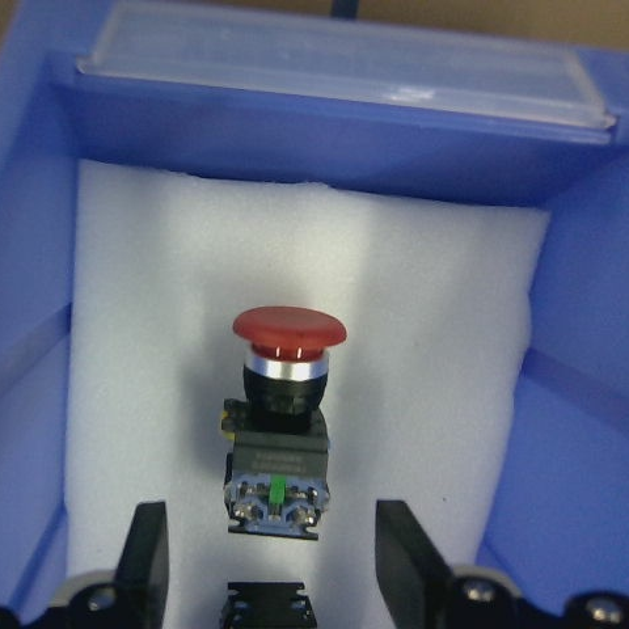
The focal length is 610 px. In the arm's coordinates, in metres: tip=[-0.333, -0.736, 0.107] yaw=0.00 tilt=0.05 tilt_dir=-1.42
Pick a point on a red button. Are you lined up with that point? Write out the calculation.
Red button: pixel (285, 333)
Where the gripper would land: (260, 472)
Error right in the picture ~ 0.009 m
Error up in the picture ~ 0.047 m
Picture right, in the arm's axes = (cos(yaw), sin(yaw)) = (cos(0.00), sin(0.00)) = (1.000, 0.000)
Picture up, in the arm's axes = (-sin(yaw), cos(yaw)) = (0.000, 1.000)
Move = error right * picture right + error up * picture up = 0.009 * (1.000, 0.000) + 0.047 * (0.000, 1.000) = (0.009, 0.047) m
Target = tip + move = (-0.333, -0.736) + (0.009, 0.047) = (-0.324, -0.689) m
Length of the move = sqrt(0.009**2 + 0.047**2) = 0.048 m
Lined up (within 0.02 m)? 0.048 >= 0.02, so no
